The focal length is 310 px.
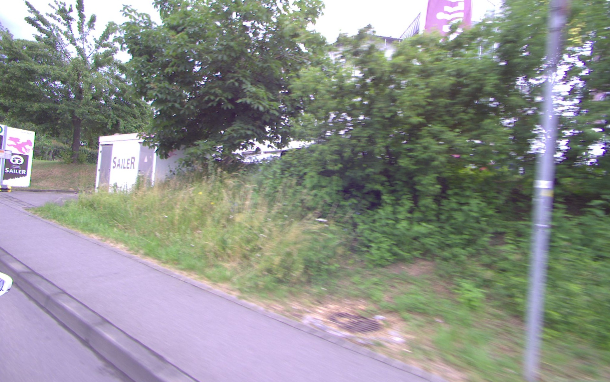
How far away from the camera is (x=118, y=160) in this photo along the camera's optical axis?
1345 centimetres

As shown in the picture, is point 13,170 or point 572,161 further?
point 13,170

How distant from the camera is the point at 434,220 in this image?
566 cm

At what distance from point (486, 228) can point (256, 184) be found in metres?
4.68

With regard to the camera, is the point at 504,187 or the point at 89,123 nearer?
the point at 504,187

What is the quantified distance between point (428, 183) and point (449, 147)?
2.27 ft

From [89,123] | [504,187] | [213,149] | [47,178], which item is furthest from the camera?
[89,123]

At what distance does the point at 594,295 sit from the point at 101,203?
969cm

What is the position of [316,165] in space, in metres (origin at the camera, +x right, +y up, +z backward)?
(0.19, 0.63, -5.98)

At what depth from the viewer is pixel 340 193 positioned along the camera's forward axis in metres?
6.14

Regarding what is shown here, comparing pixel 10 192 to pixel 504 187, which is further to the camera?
pixel 10 192

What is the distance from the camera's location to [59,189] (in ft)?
47.2

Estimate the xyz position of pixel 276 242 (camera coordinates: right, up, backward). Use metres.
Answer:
(-0.45, -0.62, -4.72)

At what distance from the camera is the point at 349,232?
5927 mm

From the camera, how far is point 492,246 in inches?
200

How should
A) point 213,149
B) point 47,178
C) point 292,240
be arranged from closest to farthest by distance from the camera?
point 292,240, point 213,149, point 47,178

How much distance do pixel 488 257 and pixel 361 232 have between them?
198 centimetres

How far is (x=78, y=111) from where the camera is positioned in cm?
1520

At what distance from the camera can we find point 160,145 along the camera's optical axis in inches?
407

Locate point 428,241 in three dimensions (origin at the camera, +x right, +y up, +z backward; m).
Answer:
(1.98, -0.65, -5.10)

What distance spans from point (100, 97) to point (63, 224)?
1263 centimetres

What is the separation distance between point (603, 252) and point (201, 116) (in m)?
10.7

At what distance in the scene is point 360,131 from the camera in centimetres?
548
